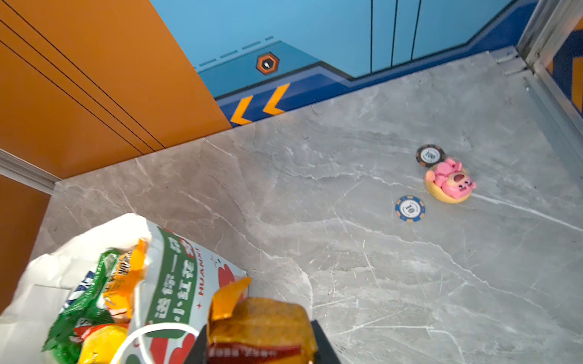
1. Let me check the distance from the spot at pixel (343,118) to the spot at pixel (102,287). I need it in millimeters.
Approx. 470 mm.
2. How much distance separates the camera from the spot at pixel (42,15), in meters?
Approx. 0.366 m.
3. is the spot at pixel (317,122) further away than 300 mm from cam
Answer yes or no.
Yes.
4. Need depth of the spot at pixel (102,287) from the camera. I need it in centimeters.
Approx. 25.0 cm.
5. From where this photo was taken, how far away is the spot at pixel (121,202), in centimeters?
Approx. 59.1 cm.
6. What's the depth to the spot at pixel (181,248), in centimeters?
Approx. 23.6 cm.
